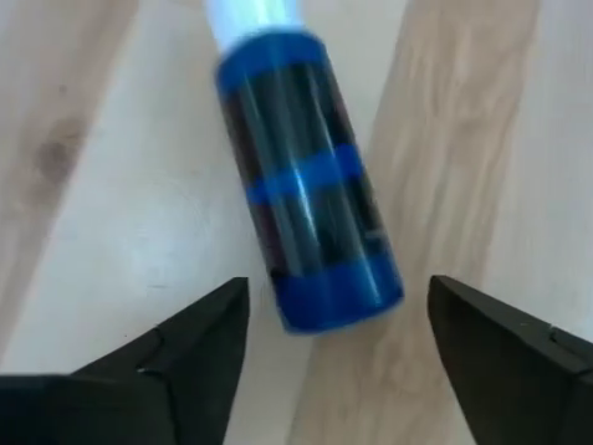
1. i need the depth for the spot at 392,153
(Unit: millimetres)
132 mm
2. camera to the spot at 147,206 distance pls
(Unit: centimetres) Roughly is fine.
13 cm
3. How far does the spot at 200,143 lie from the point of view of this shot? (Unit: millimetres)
130 mm
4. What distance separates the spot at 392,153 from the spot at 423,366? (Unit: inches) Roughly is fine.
3 in
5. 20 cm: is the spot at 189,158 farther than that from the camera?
no
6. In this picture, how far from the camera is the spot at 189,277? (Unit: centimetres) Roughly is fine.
12 cm
